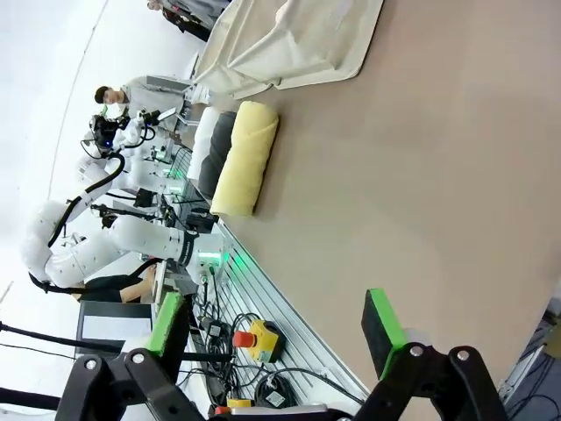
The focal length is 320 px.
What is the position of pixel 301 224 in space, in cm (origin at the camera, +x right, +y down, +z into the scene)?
(2.8, 1.1, 45.1)

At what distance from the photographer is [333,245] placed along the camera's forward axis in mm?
380

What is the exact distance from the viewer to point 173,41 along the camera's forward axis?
4.620 metres

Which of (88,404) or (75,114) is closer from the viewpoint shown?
(88,404)

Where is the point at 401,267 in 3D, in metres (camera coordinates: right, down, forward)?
(0.114, 0.048, 0.285)

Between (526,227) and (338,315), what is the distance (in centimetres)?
22.1

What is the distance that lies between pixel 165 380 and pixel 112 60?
5.691m

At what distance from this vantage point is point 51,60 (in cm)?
379.0

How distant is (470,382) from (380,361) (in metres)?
0.039

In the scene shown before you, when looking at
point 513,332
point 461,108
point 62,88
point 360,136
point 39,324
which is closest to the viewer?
point 513,332

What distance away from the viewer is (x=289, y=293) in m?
0.437

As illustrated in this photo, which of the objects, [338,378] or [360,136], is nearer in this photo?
[360,136]

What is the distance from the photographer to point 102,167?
1046 millimetres

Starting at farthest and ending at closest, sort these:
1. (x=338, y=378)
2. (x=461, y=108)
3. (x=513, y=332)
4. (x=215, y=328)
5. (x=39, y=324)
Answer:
(x=39, y=324), (x=215, y=328), (x=338, y=378), (x=461, y=108), (x=513, y=332)

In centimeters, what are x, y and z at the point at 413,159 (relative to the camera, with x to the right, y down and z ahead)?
(13.1, -5.7, 29.6)

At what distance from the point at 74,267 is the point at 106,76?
4.774 meters

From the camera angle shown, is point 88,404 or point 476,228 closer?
point 88,404

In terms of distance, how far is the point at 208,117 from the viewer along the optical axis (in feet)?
2.759

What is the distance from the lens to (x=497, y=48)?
217 millimetres

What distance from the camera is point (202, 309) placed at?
119.3 centimetres

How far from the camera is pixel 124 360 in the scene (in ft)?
0.285

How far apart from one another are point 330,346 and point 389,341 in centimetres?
26.5

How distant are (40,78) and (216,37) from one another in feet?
16.771
